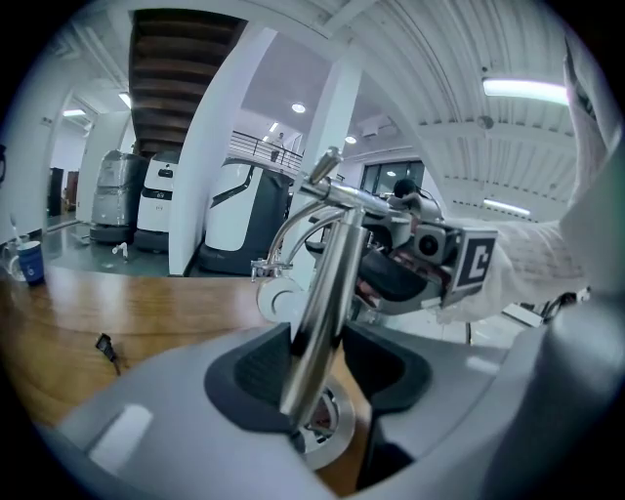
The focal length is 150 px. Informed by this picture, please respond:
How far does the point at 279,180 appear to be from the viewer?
3.772 ft

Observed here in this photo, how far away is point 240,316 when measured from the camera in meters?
0.252

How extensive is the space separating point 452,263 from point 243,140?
555.0cm

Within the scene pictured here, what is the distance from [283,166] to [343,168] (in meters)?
3.176

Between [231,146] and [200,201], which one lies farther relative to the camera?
[231,146]

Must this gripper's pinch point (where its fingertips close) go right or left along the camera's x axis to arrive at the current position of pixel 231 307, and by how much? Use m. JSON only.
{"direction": "left", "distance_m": 0.181}

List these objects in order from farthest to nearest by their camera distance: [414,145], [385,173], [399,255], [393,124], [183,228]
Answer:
[385,173] > [393,124] > [414,145] > [183,228] > [399,255]

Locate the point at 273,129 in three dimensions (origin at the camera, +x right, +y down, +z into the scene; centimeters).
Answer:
(-147.3, -430.6, 429.9)

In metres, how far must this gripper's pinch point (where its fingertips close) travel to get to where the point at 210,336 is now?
0.205

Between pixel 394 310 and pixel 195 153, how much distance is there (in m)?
1.167

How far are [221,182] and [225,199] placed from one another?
0.154 m

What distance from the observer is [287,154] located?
4590 millimetres

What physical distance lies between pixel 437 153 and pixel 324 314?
3.149 m

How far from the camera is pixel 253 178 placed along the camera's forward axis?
1.048m

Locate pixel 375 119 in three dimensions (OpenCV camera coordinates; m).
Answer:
(1.855, -4.014, 3.469)

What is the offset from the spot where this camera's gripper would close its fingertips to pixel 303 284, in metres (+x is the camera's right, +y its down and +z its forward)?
(-0.097, 0.207, 0.961)

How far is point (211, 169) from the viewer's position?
1.325m

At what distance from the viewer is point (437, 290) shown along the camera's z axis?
0.097 m

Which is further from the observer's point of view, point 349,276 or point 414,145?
point 414,145

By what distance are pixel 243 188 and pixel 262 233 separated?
393 millimetres

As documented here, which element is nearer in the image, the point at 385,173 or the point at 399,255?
the point at 399,255

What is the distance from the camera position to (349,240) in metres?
0.087

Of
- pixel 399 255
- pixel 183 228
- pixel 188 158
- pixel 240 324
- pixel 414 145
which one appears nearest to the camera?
pixel 399 255

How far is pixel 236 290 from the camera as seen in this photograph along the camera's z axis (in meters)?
0.333

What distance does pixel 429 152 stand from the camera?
1.695 metres

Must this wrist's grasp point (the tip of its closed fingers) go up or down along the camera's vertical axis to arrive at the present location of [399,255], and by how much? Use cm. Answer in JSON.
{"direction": "up", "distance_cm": 4.8}

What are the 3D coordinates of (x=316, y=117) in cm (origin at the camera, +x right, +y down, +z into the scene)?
(1.3, -100.5, 89.8)
